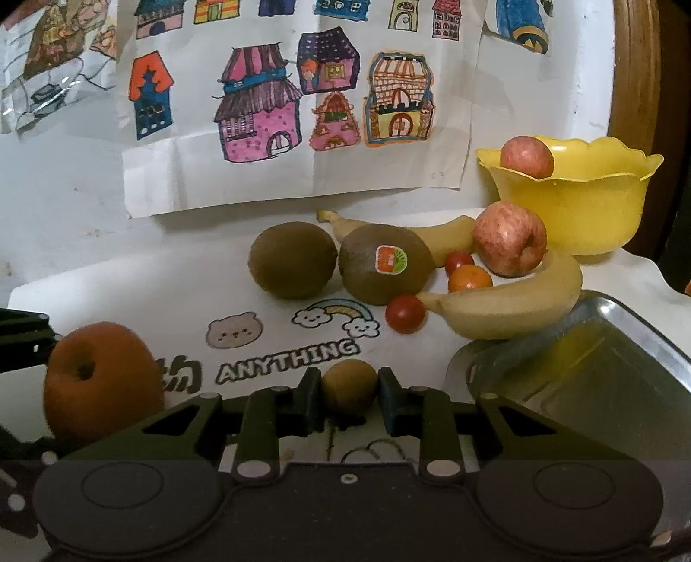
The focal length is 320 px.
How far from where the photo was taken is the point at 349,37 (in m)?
0.23

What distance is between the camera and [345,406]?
0.417 feet

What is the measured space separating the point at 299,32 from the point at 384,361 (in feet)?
0.92

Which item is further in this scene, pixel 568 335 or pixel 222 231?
pixel 222 231

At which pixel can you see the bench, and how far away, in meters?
(130,303), 0.224 meters

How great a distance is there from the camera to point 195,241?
292mm

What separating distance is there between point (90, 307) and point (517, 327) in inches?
12.94

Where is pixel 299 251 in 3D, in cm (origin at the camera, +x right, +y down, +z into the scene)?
(-3.3, -3.2, 21.0)

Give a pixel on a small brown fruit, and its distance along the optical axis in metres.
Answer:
(349, 386), 0.128 metres

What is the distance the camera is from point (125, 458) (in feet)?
0.16

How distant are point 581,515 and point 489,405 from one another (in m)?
0.05

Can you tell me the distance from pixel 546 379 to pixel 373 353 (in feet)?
0.37

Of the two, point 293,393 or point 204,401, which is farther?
point 293,393

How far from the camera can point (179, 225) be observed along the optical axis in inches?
11.02

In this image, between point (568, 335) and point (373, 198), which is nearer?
point (568, 335)

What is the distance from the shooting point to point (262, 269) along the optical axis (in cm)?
21.8

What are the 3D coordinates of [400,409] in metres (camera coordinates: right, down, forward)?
(0.016, 0.035, 0.098)

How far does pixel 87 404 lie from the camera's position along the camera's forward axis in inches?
3.85

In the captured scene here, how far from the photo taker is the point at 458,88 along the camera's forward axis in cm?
28.9
